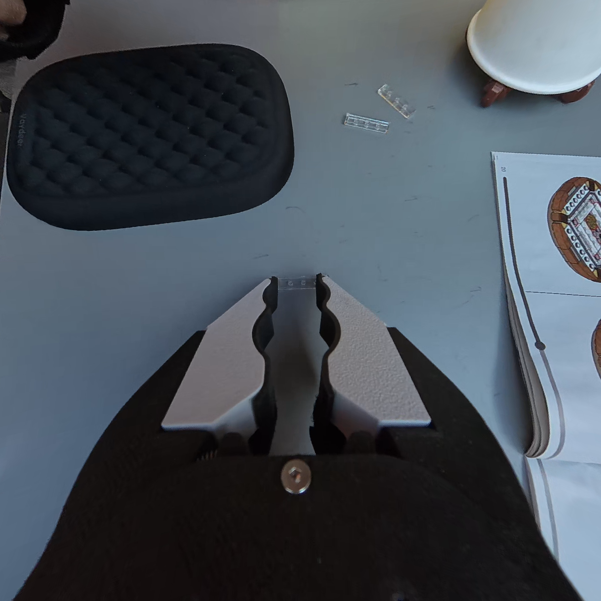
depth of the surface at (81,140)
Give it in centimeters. Its depth is about 16.0 centimeters.
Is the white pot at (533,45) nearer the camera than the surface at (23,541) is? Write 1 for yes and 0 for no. 0
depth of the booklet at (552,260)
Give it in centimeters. I'd say 15.9 centimeters.
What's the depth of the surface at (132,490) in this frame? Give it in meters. Depth: 0.052 meters.
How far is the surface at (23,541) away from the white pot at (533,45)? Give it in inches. I'd say 15.6 inches.
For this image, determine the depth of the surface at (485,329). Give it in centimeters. Roughly 15.1 centimeters from the viewpoint.
